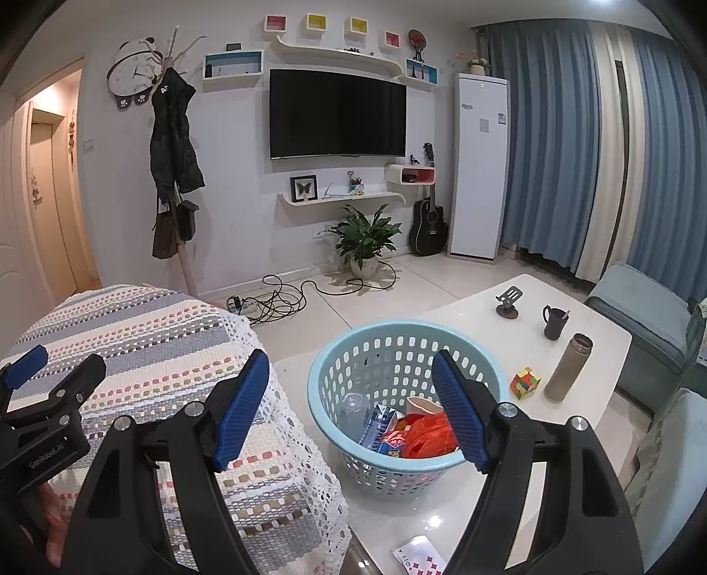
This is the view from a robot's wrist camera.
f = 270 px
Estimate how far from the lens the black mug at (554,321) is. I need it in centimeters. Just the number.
70.1

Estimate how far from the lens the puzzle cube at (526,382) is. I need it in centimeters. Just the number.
53.1

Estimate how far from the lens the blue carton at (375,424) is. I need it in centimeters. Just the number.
41.5

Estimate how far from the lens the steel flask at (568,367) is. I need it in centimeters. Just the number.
47.0

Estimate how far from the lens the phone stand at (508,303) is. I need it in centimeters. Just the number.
85.3

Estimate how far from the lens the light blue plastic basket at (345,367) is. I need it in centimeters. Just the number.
41.7

